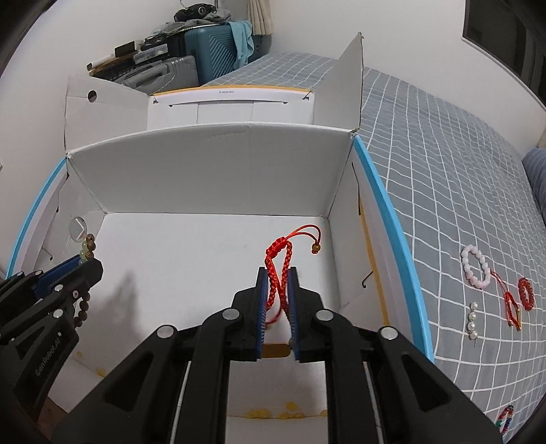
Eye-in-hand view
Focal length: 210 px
(1) how much further back is the bed located at (443, 171) compared to pixel (147, 167)
(in centimeters)
Solution: That's about 18.0 centimeters.
(2) Is pixel (414, 145) nearer the camera than pixel (162, 284), or is it the reverse?
Solution: The nearer one is pixel (162, 284).
(3) Pixel (321, 77) or pixel (200, 135): which one is farther away from the camera?
Solution: Looks like pixel (321, 77).
(4) What's the camera depth reading for pixel (321, 190)? (in centimeters)
Solution: It's about 21.7 centimeters away.
